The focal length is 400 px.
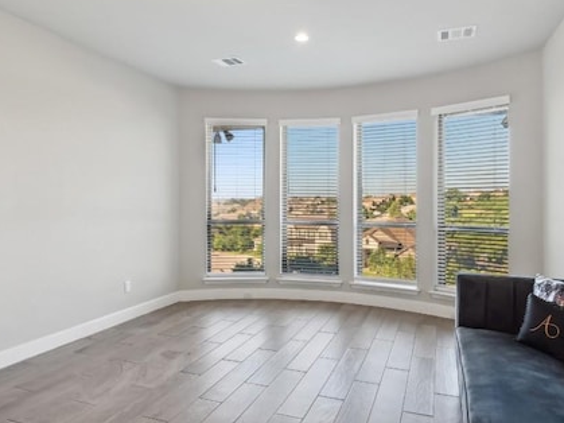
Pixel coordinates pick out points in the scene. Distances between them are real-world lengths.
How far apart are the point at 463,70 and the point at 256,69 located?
234cm

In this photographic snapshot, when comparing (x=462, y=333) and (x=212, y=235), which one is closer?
(x=462, y=333)

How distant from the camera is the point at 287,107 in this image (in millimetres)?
5463

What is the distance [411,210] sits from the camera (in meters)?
4.95

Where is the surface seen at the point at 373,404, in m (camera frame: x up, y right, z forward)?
(-1.28, 0.61, 2.72)

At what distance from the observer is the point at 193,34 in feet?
11.8

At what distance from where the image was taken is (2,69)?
327 cm

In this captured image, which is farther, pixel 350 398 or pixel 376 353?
pixel 376 353

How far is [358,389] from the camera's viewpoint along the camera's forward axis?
116 inches

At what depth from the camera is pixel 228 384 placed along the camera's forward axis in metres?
3.03

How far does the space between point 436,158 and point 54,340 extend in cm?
440

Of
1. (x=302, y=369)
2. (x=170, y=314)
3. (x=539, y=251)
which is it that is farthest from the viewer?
(x=170, y=314)

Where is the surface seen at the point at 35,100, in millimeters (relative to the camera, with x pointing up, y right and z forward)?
(985, -2175, 3552)

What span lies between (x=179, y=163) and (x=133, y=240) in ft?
4.22

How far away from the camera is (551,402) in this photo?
1.74 meters

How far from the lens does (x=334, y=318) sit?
4667 millimetres

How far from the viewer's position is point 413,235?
4943mm

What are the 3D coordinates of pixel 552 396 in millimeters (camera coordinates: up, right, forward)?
(-808, 1186, 1789)

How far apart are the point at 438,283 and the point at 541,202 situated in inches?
56.1

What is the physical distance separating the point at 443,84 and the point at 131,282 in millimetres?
4280

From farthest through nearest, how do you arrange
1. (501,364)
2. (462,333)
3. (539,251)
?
(539,251), (462,333), (501,364)

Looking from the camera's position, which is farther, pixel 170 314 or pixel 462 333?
pixel 170 314

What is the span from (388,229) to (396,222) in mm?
145
